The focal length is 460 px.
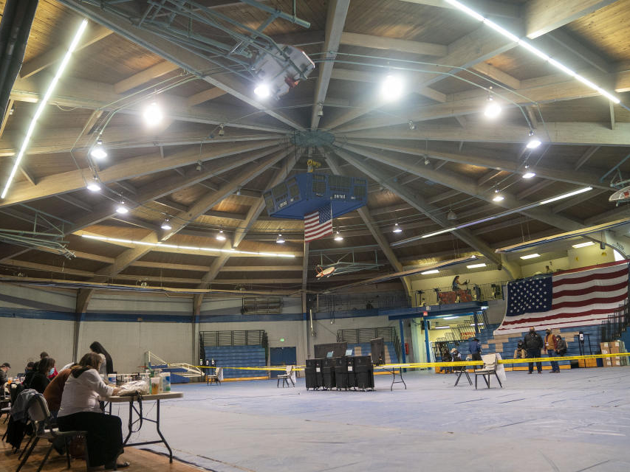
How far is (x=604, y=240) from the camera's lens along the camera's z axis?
81.6 ft

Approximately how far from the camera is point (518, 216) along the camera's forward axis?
24.2 meters

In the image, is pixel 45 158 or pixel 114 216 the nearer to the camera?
pixel 45 158

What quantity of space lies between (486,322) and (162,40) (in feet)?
88.1

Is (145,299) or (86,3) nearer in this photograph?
(86,3)

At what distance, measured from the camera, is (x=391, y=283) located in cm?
3429

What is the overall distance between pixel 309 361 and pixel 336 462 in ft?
44.9

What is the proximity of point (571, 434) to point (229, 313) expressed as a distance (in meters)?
29.7

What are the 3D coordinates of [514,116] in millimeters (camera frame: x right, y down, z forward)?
(5852, -3506, 13832)

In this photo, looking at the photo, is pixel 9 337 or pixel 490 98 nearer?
pixel 490 98

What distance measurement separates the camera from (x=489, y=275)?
1262 inches

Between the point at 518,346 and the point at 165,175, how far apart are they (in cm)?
1952

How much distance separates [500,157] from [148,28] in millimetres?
12381

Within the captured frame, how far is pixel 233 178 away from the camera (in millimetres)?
17661

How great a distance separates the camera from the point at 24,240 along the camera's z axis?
16259 millimetres

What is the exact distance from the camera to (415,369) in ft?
108

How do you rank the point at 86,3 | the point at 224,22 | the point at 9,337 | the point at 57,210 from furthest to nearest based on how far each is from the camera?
the point at 9,337 > the point at 57,210 > the point at 224,22 > the point at 86,3

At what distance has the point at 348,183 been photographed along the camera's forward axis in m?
14.5

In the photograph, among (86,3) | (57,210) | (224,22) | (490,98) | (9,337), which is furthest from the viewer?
(9,337)

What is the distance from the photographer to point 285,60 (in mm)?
8542

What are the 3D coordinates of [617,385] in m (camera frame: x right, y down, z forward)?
(7.49, 3.70, 11.73)

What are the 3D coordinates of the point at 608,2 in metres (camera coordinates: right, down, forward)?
(4.82, -3.84, 7.78)

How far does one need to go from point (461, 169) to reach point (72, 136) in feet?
44.1
